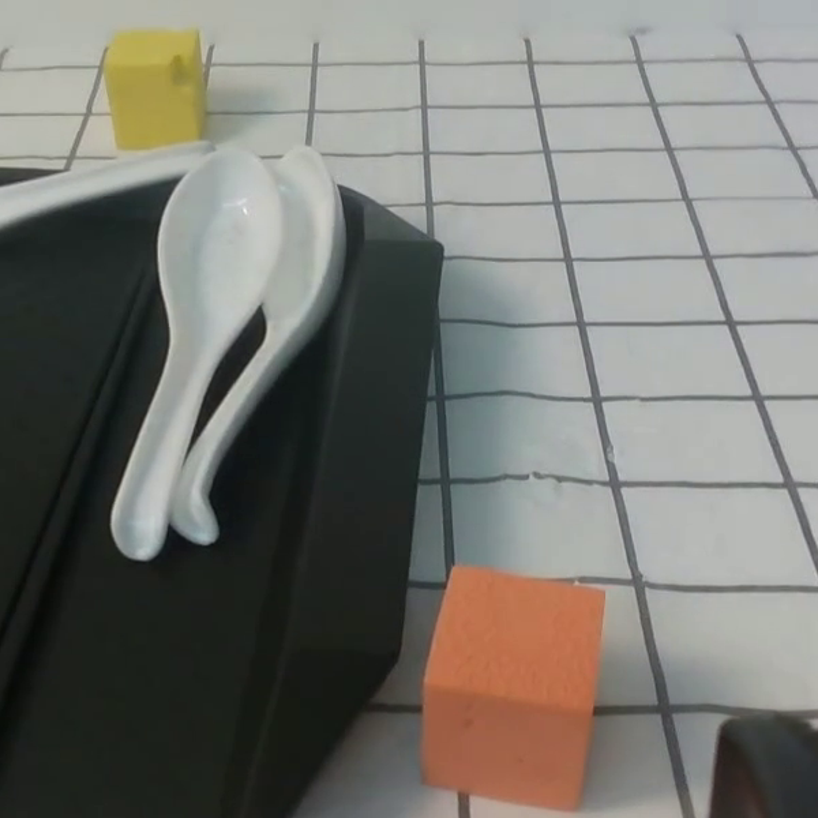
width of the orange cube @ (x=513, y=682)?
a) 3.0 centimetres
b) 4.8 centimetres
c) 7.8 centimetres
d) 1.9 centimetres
a) 3.0 centimetres
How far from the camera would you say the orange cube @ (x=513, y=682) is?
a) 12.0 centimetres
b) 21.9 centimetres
b) 21.9 centimetres
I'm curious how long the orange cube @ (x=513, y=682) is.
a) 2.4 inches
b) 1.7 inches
b) 1.7 inches
